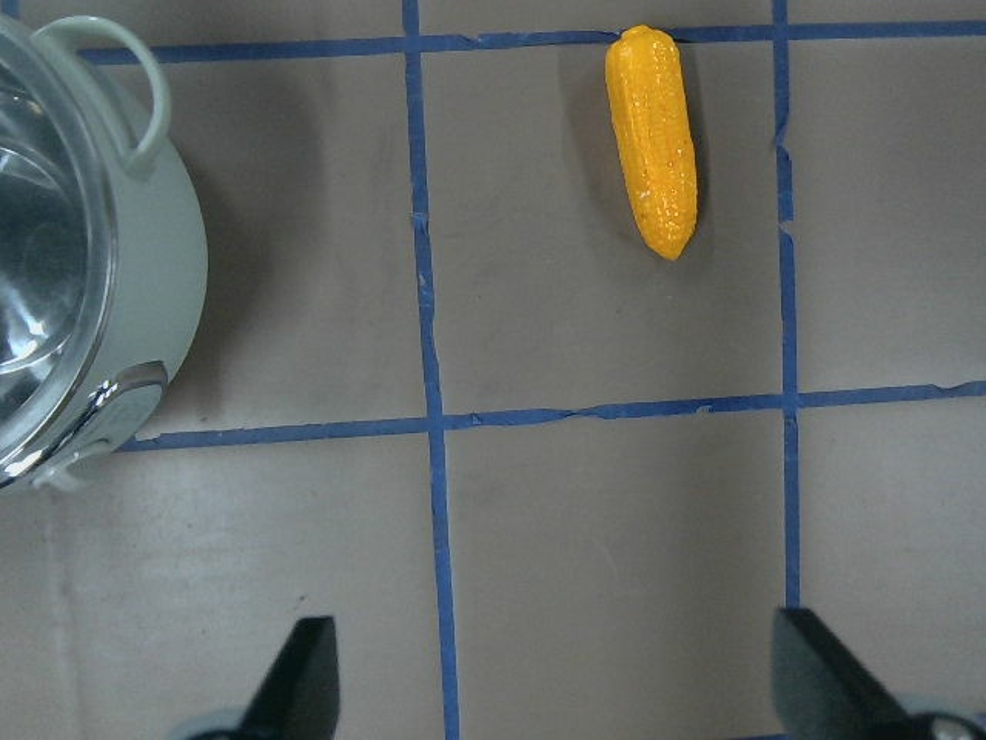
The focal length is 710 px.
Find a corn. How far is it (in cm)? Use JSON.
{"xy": [644, 84], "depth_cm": 41.4}
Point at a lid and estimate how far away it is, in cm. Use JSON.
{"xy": [56, 235], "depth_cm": 38.9}
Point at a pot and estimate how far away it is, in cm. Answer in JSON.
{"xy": [100, 216], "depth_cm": 31.4}
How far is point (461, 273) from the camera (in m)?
0.452
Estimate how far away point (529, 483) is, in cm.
46.6
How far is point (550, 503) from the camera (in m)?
0.468
